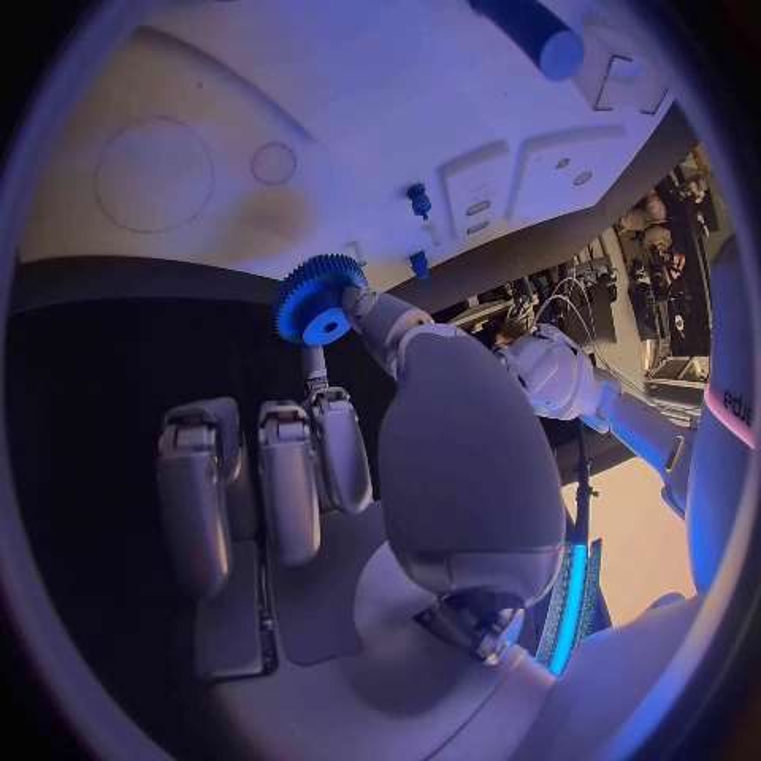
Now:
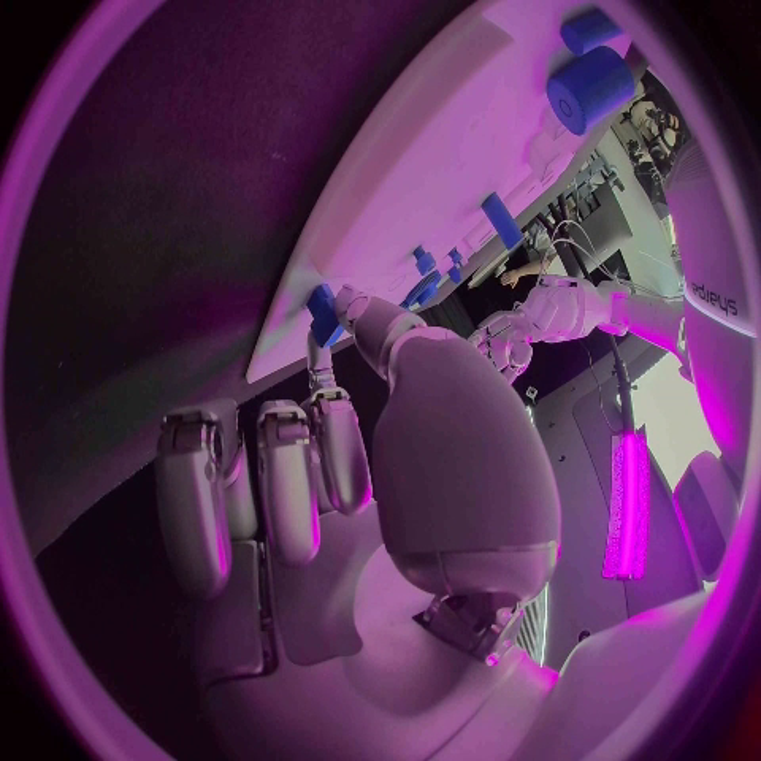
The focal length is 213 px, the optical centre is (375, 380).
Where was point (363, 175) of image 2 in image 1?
out of view
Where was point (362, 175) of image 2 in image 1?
out of view
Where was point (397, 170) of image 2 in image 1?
out of view
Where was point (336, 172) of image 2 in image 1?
out of view
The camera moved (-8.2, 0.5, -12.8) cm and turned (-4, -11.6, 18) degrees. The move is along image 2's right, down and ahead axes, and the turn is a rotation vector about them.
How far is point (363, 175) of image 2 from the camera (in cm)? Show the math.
In image 1: out of view, so can't triangulate
Estimated depth ~ 6.5 cm
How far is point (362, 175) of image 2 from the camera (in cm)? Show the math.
In image 1: out of view, so can't triangulate
Estimated depth ~ 6.5 cm
